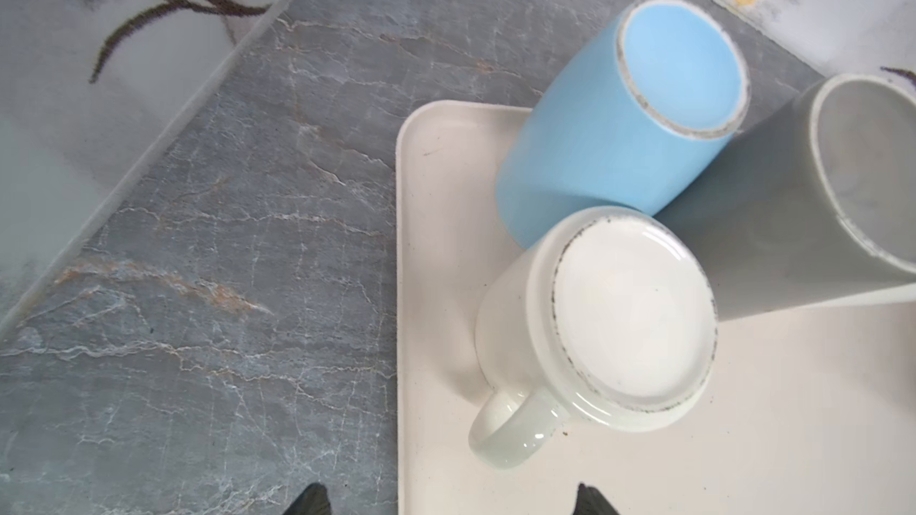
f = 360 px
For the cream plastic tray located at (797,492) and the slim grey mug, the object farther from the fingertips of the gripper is the cream plastic tray.
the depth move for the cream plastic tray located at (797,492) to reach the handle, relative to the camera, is closer
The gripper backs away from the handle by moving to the left.
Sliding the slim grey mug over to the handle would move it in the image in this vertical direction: down.
